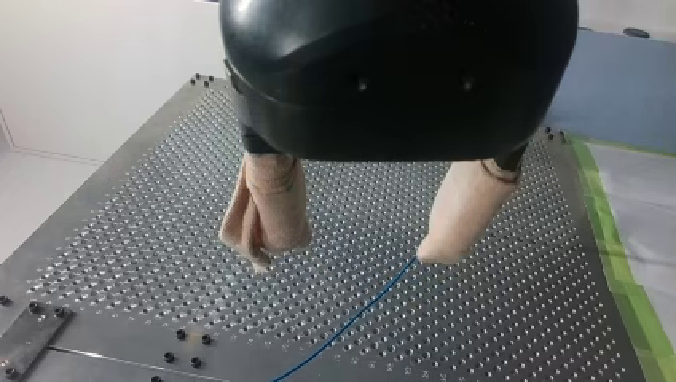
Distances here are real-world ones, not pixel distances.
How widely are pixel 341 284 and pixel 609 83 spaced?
37.79 inches

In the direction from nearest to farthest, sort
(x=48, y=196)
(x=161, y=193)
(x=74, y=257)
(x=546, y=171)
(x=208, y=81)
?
(x=74, y=257), (x=161, y=193), (x=546, y=171), (x=208, y=81), (x=48, y=196)

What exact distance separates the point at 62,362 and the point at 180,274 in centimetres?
15.9

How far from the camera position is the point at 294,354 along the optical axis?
0.540 metres

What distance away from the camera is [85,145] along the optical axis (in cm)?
185.8

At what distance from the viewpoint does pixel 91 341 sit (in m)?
0.529

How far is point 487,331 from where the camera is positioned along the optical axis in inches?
23.33

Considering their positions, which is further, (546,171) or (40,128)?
(40,128)

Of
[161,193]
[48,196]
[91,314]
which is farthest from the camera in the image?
[48,196]

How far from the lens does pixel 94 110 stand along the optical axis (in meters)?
1.752

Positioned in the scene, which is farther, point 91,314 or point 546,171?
point 546,171

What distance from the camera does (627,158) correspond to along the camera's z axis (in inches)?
38.43

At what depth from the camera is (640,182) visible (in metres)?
0.910

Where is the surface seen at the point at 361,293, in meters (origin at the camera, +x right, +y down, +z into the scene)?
(0.022, 0.113, 0.622)

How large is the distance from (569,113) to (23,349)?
110.8 cm

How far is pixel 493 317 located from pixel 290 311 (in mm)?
254

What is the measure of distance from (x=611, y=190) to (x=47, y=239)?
0.906 m

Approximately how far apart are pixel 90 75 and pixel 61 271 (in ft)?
4.235

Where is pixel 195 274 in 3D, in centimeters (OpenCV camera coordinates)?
(-18.9, 8.8, 61.9)

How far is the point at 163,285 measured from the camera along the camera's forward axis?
0.600 m

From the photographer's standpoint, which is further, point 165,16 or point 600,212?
point 165,16

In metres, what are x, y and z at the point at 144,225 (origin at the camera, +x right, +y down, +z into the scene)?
(-0.281, 0.027, 0.685)

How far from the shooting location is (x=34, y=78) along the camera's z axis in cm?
170.8
